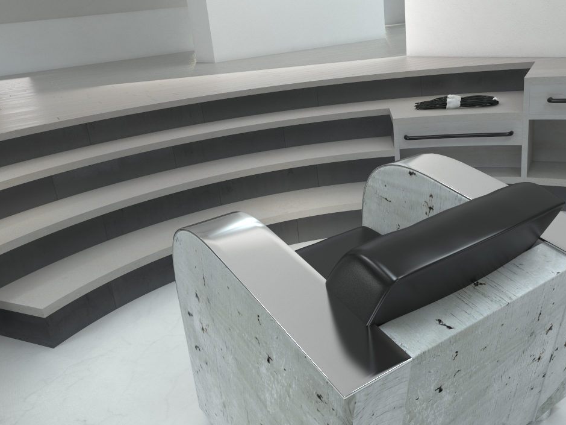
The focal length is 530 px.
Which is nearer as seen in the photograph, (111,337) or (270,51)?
(111,337)

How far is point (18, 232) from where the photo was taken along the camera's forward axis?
234 cm

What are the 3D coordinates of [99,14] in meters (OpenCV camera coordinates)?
(-3.63, -3.91, 10.46)

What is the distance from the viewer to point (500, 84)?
3.34 metres

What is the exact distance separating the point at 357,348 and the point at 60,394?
1291 millimetres

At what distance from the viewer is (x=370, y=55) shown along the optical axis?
499 cm

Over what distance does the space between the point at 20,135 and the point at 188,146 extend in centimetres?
90

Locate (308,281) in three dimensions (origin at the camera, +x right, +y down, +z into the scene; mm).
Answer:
(51, 137, 1069)

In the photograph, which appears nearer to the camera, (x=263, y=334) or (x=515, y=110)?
(x=263, y=334)

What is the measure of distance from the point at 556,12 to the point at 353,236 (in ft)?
8.20

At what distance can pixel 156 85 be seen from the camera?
4.47m

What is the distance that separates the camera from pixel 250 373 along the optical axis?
3.80 ft

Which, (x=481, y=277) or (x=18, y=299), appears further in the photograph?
(x=18, y=299)

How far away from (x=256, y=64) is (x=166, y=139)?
2.78 metres

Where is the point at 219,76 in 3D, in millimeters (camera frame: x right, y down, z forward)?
(-560, -1200, 4683)

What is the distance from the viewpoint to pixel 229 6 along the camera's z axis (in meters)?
6.51

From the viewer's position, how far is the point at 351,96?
11.7 ft

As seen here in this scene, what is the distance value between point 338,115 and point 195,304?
217cm

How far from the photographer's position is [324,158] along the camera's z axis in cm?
300

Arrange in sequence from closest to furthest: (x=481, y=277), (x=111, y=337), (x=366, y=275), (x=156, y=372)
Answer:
(x=366, y=275) → (x=481, y=277) → (x=156, y=372) → (x=111, y=337)

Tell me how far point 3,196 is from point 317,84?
79.1 inches

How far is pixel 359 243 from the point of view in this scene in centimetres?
163

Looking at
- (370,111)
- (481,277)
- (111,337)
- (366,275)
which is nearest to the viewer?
(366,275)
